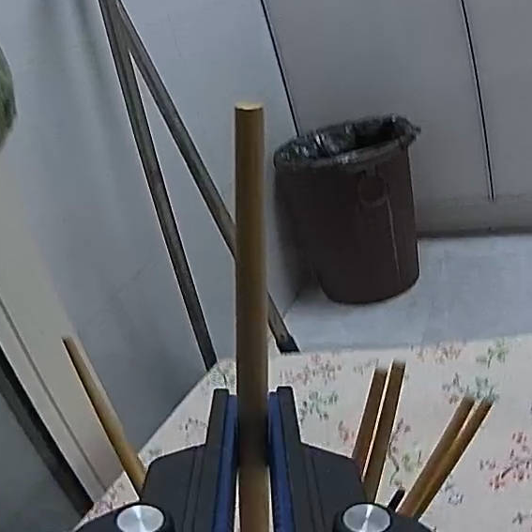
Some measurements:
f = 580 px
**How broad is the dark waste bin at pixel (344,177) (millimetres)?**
238 millimetres

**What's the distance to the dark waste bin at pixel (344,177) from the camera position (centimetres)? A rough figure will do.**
97 centimetres

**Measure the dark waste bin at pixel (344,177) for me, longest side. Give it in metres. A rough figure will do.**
0.36 metres

